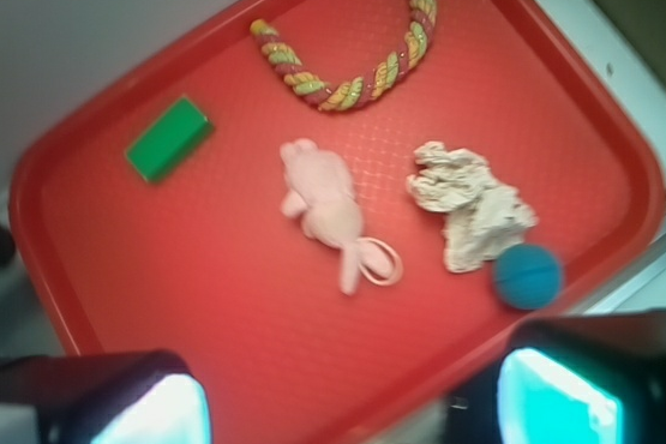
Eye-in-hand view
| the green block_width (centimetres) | 3 |
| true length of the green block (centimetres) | 6 |
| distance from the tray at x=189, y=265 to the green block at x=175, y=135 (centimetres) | 9 |
